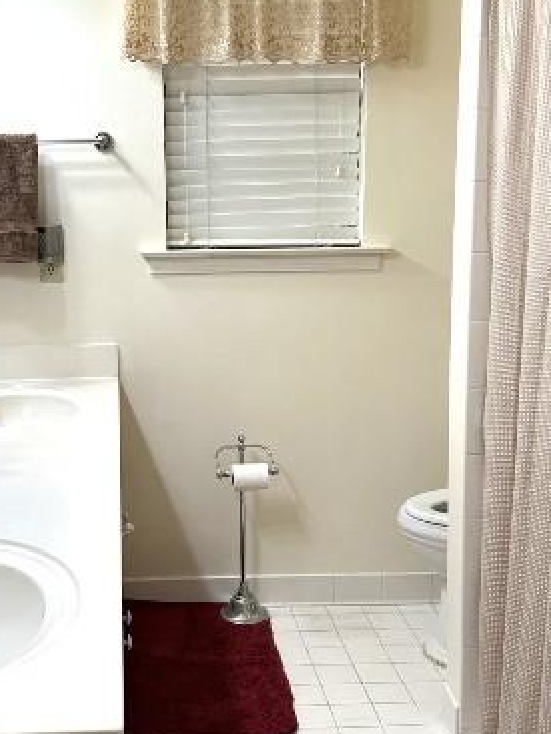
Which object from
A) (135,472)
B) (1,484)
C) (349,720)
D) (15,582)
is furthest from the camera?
(135,472)

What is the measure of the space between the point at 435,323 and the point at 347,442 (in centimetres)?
46

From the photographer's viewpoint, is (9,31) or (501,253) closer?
(501,253)

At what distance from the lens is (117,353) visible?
3182 mm

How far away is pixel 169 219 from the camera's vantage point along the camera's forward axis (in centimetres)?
319

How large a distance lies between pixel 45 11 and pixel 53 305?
88 centimetres

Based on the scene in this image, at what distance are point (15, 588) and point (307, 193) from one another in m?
1.91

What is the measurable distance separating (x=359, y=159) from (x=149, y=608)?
61.1 inches

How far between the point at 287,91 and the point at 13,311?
1072 millimetres

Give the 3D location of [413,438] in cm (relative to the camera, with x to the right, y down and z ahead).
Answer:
(43, 22, 340)

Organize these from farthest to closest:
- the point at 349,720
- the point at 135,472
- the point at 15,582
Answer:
the point at 135,472
the point at 349,720
the point at 15,582

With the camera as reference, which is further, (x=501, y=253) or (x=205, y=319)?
(x=205, y=319)

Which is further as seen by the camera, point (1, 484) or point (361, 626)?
point (361, 626)

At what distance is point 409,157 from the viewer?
10.6 ft

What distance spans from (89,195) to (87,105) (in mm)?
268

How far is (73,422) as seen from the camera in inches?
104

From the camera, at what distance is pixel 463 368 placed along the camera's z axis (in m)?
2.44

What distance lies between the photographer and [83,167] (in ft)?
10.1

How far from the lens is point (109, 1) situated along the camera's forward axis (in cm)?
302

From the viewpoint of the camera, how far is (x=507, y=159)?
7.26 ft

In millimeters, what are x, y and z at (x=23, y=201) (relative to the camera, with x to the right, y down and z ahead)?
(-736, -482, 2978)

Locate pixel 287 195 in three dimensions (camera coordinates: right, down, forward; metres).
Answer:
(0.03, -0.53, 3.23)

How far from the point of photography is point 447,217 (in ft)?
10.8
